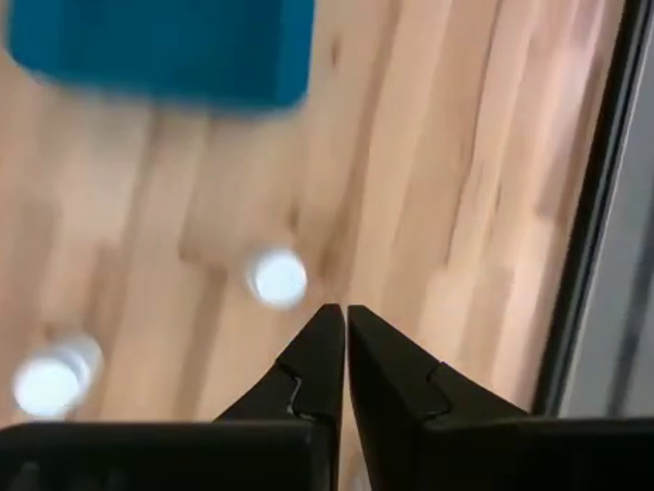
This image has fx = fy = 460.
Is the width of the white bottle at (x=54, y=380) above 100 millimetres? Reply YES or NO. NO
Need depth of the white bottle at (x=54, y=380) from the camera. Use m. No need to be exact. 0.28 metres
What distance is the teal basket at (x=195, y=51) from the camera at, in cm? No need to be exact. 35 centimetres
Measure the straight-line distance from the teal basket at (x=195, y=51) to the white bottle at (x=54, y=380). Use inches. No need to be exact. 10 inches
